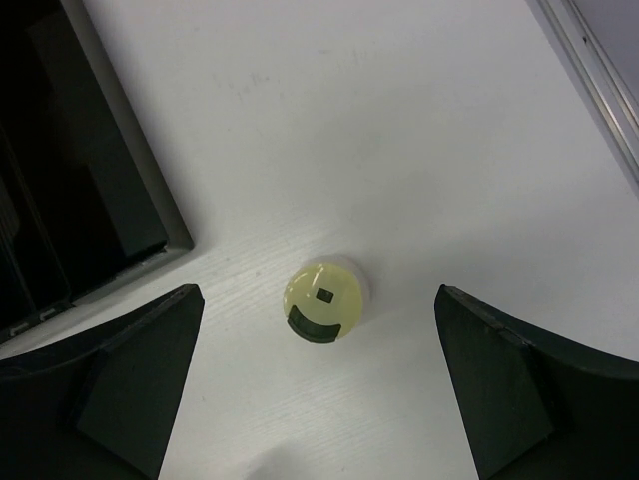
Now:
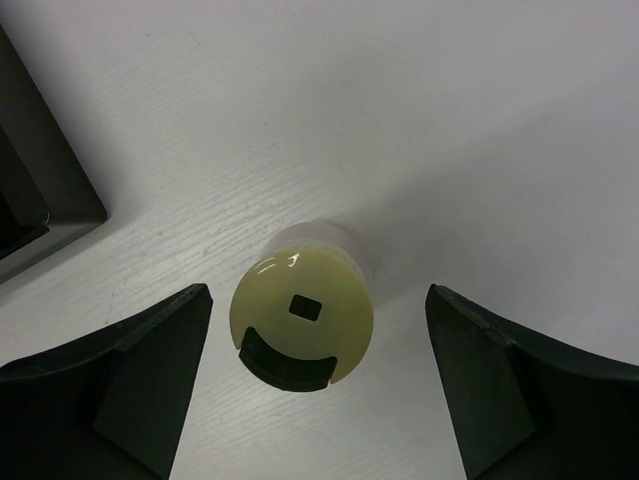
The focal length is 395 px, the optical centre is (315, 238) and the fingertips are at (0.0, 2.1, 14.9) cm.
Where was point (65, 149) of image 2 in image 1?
[171, 200]
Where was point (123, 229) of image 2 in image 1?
[202, 255]
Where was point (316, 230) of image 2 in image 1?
[333, 260]
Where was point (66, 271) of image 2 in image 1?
[162, 282]
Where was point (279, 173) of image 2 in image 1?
[310, 222]
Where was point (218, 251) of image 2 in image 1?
[266, 273]
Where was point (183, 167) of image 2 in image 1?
[245, 215]
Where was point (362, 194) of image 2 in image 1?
[366, 238]
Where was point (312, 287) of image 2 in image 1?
[329, 284]
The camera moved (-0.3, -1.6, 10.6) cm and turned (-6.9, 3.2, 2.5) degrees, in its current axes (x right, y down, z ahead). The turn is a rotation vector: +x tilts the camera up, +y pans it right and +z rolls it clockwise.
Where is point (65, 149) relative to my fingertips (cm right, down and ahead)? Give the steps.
Match in image 1: (171, 200)
Lens distortion: small
Without the rotation = (171, 200) rotated by (6.9, -3.2, -2.5) degrees = (140, 157)
Shift in x = 140 - 65 = 75 px
Pixels from centre = 140 - 315 = -175 px
Depth = (focal length * move right - pixels from centre * move ahead) / shift = (395 * (-0.3) - (-175) * 10.6) / 75 = (-118.5 - (-1855)) / 75 = 1736.5 / 75 = 23.2 cm
Right of the camera ~ -14.9 cm
Down from the camera ~ -5.3 cm
From the fingertips = (right, down, depth) - fingertips = (-14.9, -5.3, 23.2) - (0.0, 2.1, 14.9) = (-14.9, -7.4, 8.3) cm
Between the fingers? no
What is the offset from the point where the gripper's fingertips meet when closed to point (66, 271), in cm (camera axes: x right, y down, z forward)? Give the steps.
Match in image 1: (162, 282)
Lens distortion: small
Without the rotation = (162, 282) rotated by (6.9, -3.2, -2.5) degrees = (138, 242)
Shift in x = 138 - 66 = 72 px
Pixels from centre = 138 - 315 = -177 px
Depth = (focal length * move right - pixels from centre * move ahead) / shift = (395 * (-0.3) - (-177) * 10.6) / 72 = (-118.5 - (-1876.2)) / 72 = 1757.7 / 72 = 24.4 cm
Right of the camera ~ -15.6 cm
Down from the camera ~ 2.1 cm
From the fingertips = (right, down, depth) - fingertips = (-15.6, 2.1, 24.4) - (0.0, 2.1, 14.9) = (-15.6, 0.0, 9.5) cm
Between the fingers? no
